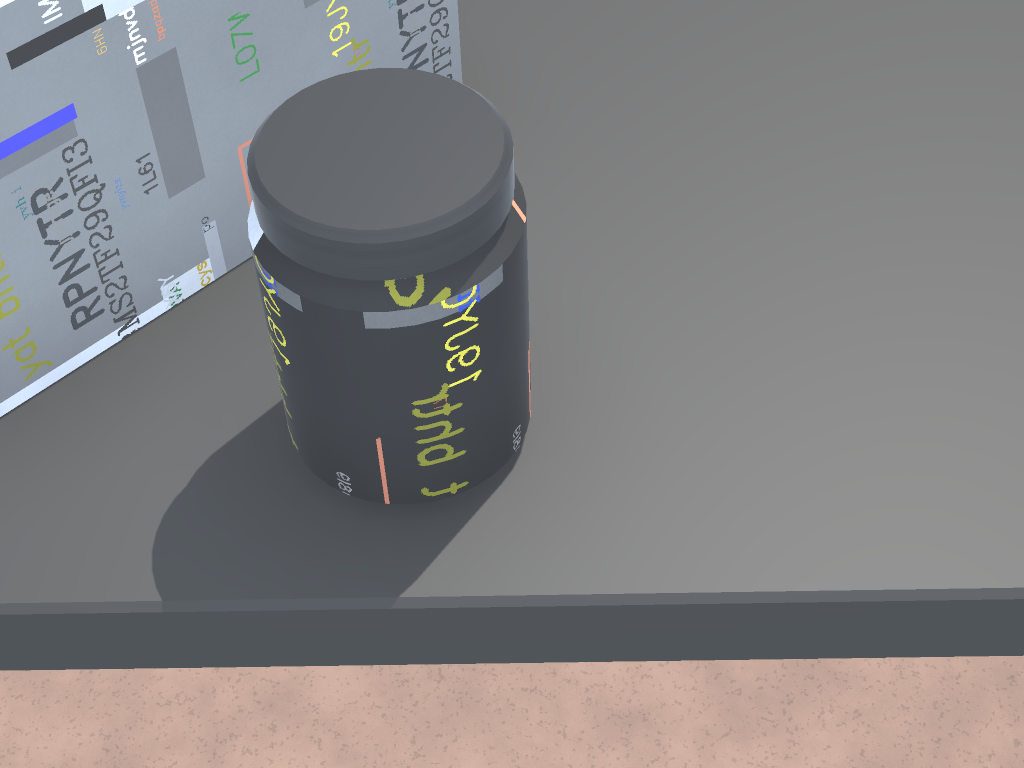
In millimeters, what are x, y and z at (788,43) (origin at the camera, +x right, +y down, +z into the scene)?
(93, -114, 522)

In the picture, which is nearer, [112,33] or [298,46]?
[112,33]

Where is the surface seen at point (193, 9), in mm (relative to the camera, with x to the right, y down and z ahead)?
(-80, -94, 393)

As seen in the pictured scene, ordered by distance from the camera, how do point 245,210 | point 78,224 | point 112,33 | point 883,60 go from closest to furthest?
1. point 112,33
2. point 78,224
3. point 245,210
4. point 883,60

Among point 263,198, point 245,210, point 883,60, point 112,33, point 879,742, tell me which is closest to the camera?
point 263,198

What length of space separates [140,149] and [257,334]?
0.063 m

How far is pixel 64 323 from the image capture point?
419 millimetres

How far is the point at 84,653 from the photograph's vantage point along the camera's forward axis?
396 millimetres

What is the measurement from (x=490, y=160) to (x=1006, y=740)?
3.018 ft

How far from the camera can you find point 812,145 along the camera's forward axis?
0.487 m

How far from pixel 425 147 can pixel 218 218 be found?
0.116 meters

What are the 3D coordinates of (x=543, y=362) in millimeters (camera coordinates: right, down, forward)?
(9, -6, 430)

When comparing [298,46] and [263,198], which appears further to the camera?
[298,46]

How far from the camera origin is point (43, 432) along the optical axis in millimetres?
418

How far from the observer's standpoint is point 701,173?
0.480 metres

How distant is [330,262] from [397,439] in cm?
5.6

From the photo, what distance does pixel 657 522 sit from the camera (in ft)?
1.289

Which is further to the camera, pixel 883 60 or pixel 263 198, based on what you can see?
pixel 883 60

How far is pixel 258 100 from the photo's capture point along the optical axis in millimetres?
427

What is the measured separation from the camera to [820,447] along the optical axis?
0.408 m

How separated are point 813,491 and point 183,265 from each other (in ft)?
0.608

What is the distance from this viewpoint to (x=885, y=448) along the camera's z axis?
407mm

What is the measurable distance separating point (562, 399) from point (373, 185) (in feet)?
0.347
